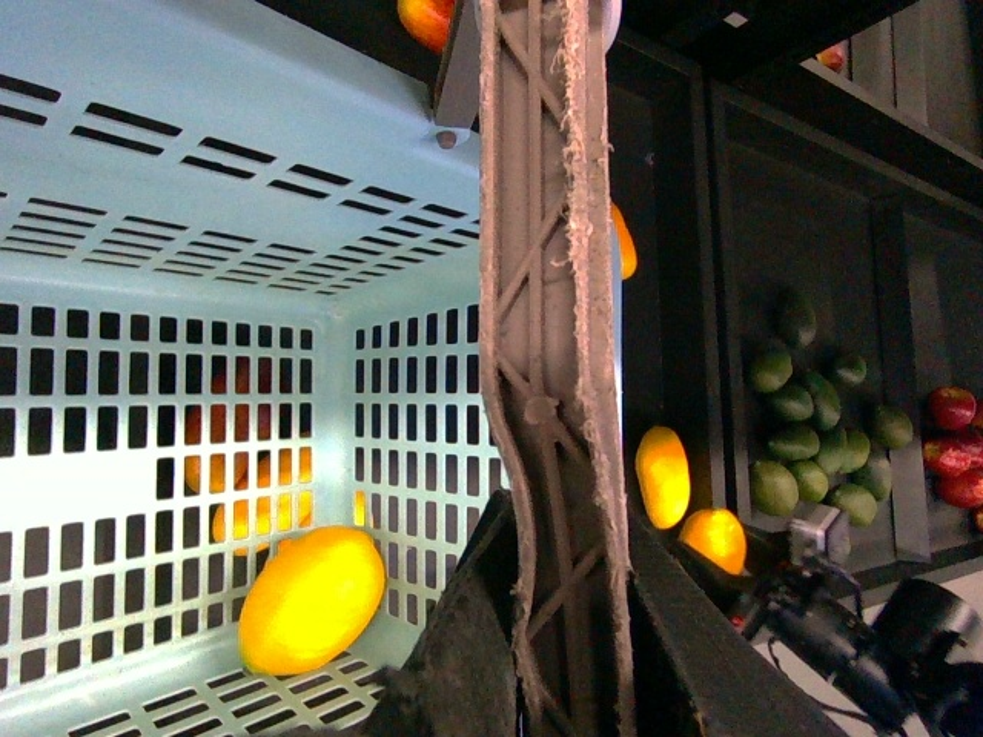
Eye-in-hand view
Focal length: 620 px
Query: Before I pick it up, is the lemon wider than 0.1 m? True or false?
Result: False.
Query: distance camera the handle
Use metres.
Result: 0.077 m.
